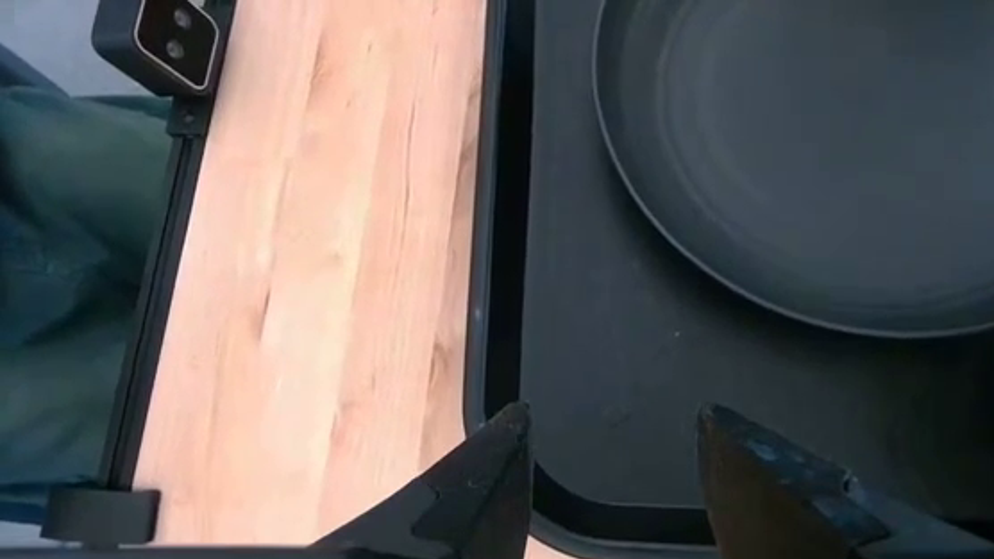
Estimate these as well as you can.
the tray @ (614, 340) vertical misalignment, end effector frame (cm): down 4
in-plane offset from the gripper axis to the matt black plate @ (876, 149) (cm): right 13, up 4
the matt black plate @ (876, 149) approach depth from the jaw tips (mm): 184
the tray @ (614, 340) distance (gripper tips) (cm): 16
